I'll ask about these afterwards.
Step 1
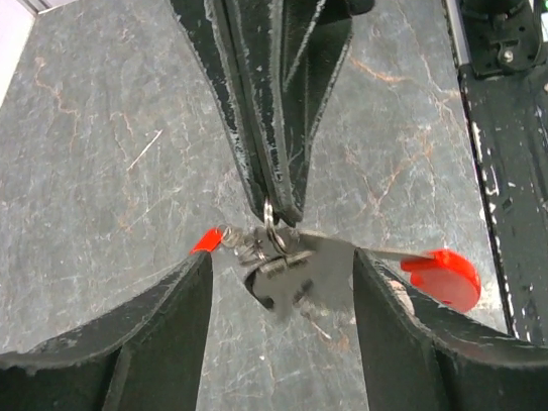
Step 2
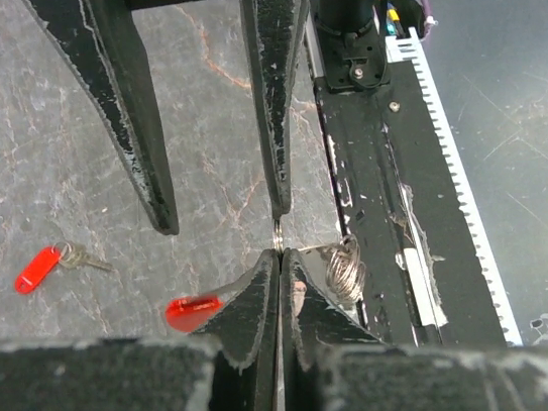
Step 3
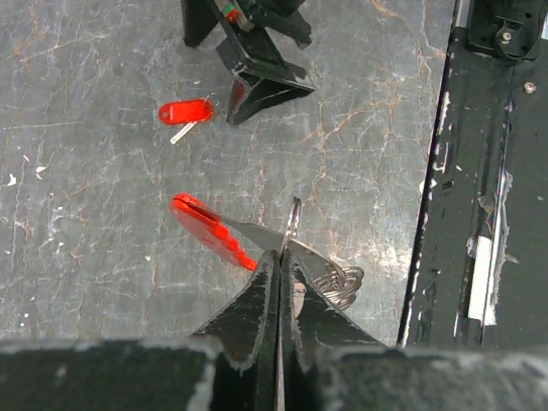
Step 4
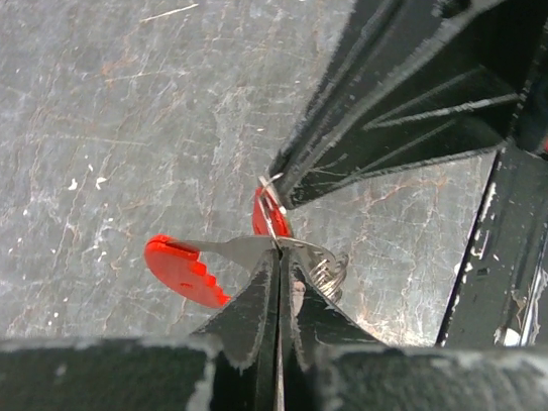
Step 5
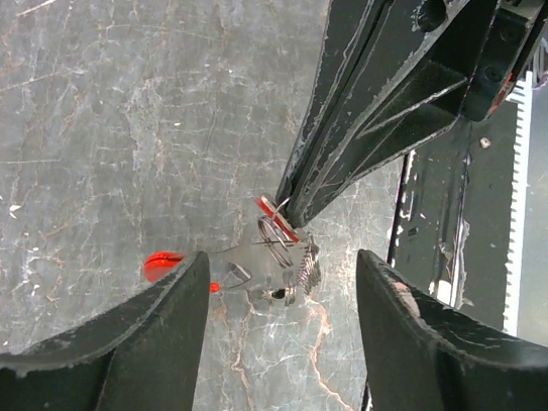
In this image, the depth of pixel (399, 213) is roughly 42.0 centimeters.
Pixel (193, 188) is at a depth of 40.2 centimeters.
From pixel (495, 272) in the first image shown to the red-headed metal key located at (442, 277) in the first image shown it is 24.8 centimeters.
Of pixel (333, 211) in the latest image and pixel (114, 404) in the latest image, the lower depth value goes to pixel (114, 404) in the latest image.
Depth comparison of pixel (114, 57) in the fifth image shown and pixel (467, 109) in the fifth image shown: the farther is pixel (114, 57) in the fifth image shown.
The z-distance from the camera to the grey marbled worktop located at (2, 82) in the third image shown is 41.1 centimeters.
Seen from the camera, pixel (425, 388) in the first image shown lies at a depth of 7.1 centimeters.
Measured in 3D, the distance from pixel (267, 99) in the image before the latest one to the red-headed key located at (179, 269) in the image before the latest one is 30.1 centimeters.
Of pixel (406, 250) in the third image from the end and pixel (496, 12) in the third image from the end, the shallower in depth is pixel (406, 250) in the third image from the end.
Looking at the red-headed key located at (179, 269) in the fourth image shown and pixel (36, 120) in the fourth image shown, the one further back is pixel (36, 120) in the fourth image shown.
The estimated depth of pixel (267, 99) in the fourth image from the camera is 45.2 centimeters.
